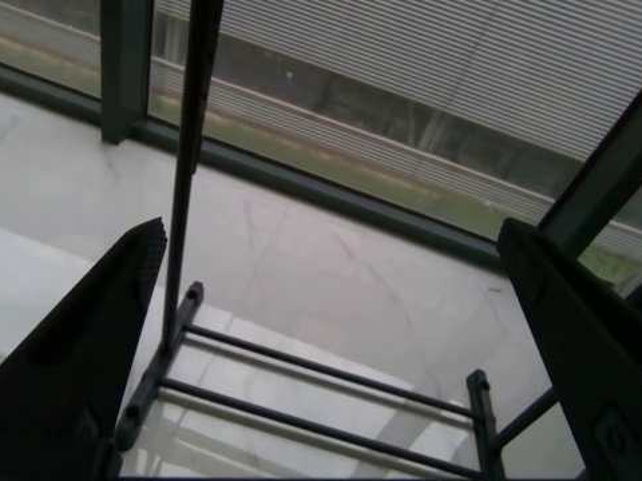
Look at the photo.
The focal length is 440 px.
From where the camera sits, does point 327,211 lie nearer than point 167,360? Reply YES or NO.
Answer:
NO
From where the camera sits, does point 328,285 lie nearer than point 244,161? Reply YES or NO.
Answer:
YES
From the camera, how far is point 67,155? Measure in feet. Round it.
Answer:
approx. 4 ft
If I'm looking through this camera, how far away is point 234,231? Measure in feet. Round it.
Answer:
approx. 4 ft
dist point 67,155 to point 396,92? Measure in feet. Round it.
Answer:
approx. 3 ft
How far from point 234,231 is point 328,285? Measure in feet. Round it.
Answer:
approx. 1 ft
